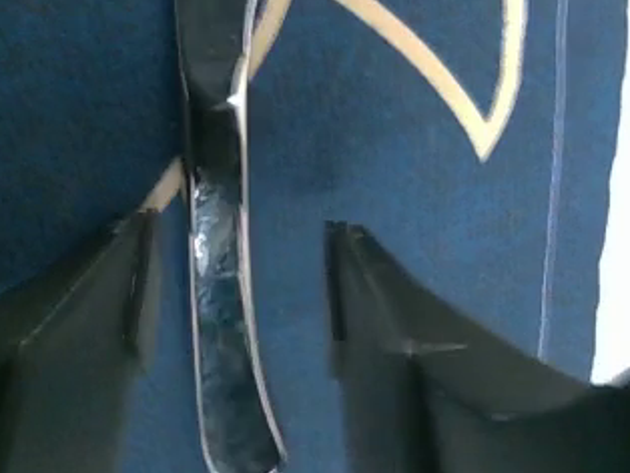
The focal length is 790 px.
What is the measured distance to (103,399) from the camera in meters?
0.120

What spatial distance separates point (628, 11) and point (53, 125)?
125 mm

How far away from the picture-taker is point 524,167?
7.29 inches

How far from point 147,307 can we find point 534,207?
3.89 inches

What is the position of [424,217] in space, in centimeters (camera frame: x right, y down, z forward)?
(2.4, -0.5, 18.0)

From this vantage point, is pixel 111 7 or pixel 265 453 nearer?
pixel 111 7

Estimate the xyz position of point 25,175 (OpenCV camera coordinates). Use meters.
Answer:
(-0.050, -0.010, 0.132)

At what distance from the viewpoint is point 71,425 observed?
10.1cm

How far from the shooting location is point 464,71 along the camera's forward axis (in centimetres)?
16.1

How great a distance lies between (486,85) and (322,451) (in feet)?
0.342

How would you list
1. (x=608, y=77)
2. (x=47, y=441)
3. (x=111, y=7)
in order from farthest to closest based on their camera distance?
(x=608, y=77), (x=111, y=7), (x=47, y=441)

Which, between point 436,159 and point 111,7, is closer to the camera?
point 111,7

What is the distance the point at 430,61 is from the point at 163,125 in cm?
5.5

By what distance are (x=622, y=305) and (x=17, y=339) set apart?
192 millimetres

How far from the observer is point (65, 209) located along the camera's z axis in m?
0.140

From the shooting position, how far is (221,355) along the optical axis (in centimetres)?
17.6

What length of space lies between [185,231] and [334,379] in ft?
0.208

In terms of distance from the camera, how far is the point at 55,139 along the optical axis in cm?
13.1

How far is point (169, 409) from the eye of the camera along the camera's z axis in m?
0.178

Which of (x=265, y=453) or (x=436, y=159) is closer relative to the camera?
(x=436, y=159)

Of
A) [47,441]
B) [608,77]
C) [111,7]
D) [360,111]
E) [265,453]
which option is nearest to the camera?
[47,441]

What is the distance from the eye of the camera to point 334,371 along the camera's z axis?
0.641 feet

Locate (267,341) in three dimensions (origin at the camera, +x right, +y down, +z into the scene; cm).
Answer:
(-1.1, 2.3, 18.0)
